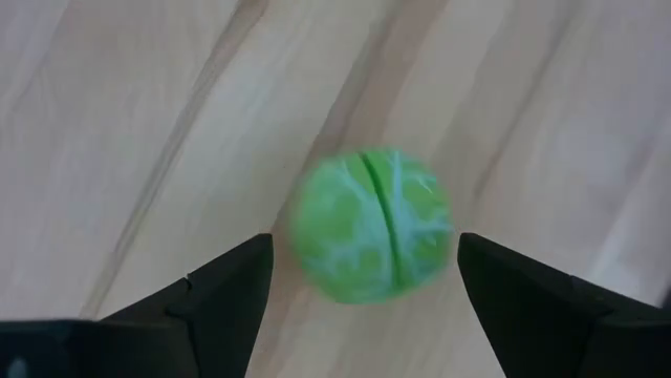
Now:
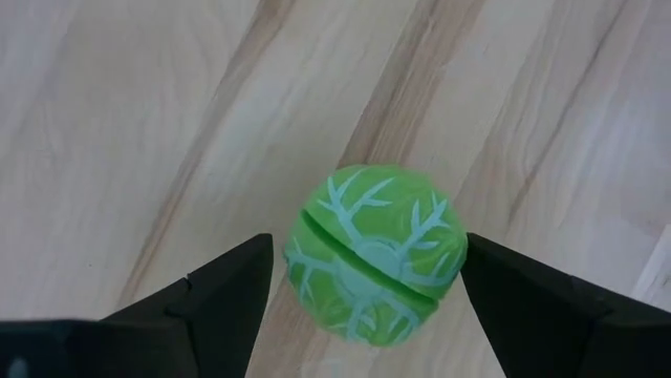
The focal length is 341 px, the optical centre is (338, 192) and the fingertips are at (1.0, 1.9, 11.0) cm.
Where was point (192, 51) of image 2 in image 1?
[180, 35]
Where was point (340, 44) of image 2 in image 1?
[315, 34]
